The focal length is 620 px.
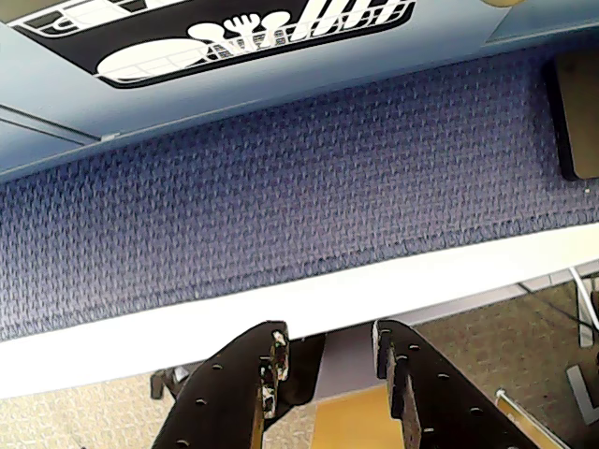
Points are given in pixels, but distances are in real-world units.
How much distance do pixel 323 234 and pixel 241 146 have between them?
0.050m

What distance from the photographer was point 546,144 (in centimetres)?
25.0

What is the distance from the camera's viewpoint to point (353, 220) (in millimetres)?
255

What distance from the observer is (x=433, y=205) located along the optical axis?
0.254 meters

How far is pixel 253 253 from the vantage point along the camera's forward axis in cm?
25.8

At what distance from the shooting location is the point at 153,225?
0.844ft

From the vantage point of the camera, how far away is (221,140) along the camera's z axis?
0.830ft

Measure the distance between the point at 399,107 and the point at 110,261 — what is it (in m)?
0.138

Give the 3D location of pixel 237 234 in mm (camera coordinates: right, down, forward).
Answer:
(-35, 5, 257)

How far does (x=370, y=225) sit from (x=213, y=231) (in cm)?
6.5

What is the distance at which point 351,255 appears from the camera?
25.8 cm

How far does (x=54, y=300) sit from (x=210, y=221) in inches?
3.13

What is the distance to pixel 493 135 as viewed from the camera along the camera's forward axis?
25.0cm

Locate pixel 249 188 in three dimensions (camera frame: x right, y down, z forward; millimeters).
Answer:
(-30, -14, 255)

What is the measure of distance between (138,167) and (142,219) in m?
0.022

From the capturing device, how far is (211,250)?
10.15 inches

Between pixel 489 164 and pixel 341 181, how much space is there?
0.062 m

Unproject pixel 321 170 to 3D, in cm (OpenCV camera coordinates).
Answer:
(0.0, -2.1, 25.3)
